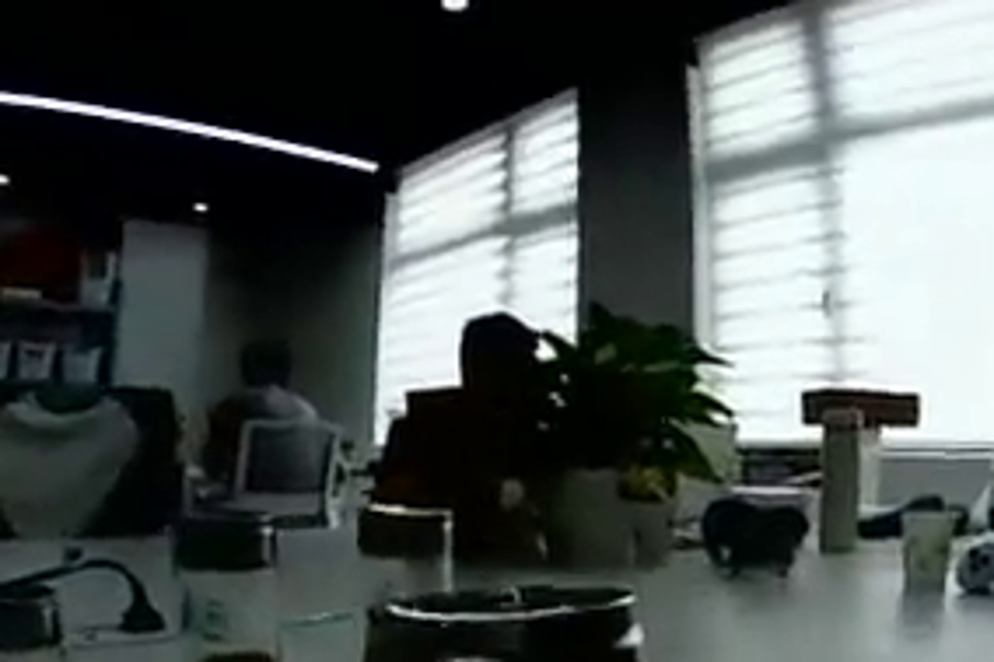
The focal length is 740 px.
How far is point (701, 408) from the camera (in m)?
1.03
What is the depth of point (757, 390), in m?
2.62
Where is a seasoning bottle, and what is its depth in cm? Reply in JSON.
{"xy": [229, 555], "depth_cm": 32.7}
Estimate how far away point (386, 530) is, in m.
0.39
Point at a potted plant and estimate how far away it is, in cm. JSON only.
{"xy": [624, 383], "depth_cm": 98.8}
